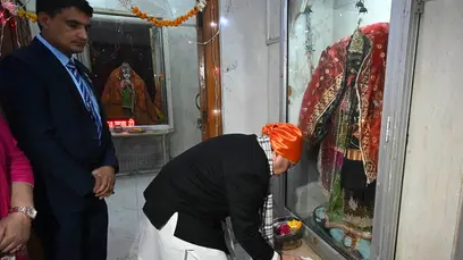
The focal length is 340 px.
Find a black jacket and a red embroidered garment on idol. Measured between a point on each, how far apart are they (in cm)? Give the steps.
Black jacket: pixel (53, 125), depth ≈ 136.1 cm
Red embroidered garment on idol: pixel (333, 92), depth ≈ 176.8 cm
Gap across the image ≈ 123.9 cm
Depth gap = 176.8 - 136.1 = 40.7 cm
Total distance = √(gap across the image² + depth gap²) = √(123.9² + 40.7²) = 130.4 cm
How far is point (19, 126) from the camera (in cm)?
131.2
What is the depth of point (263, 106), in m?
2.47
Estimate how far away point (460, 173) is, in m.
1.17
